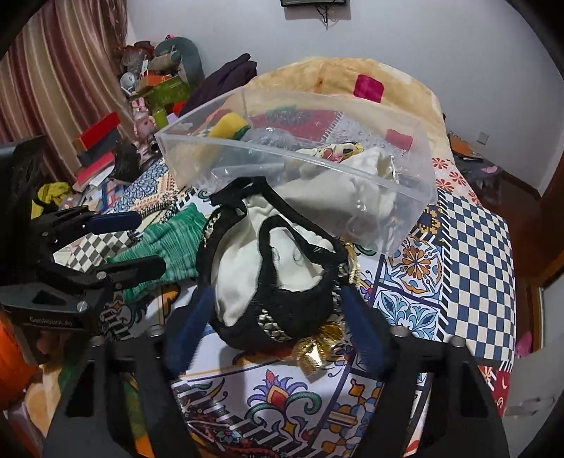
1. Quick one: depth of point column 109, row 359?
1) 9 cm 2) 5 cm 3) 3 cm
2) 5 cm
2. I need to know which is nearer the camera, point column 391, row 345 or point column 286, row 190.
1) point column 286, row 190 2) point column 391, row 345
2) point column 391, row 345
3. Is the camera closer to point column 347, row 277 than to point column 245, row 51?
1) No 2) Yes
2) Yes
